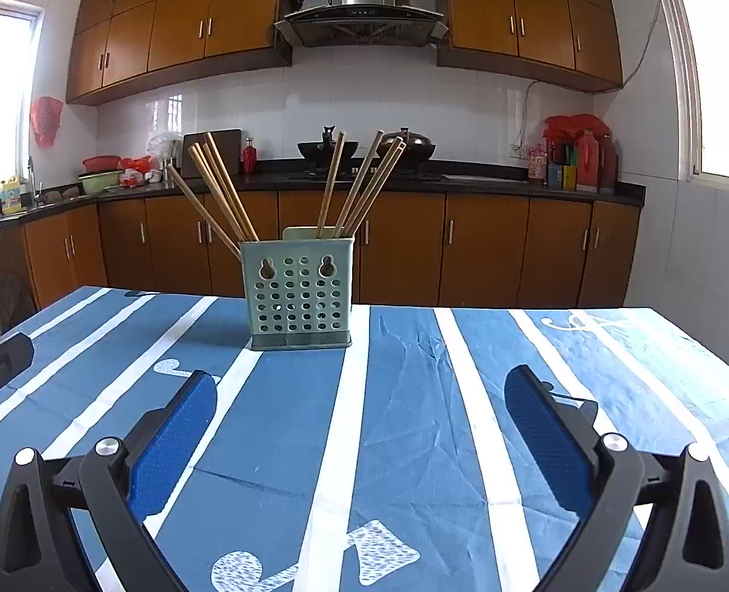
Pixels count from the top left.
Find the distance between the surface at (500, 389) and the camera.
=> 359mm
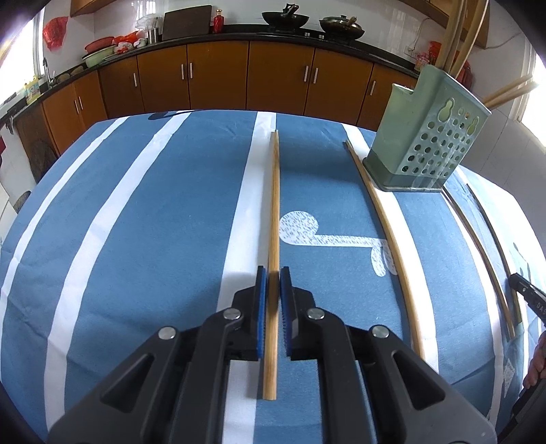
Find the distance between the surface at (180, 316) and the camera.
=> 108mm
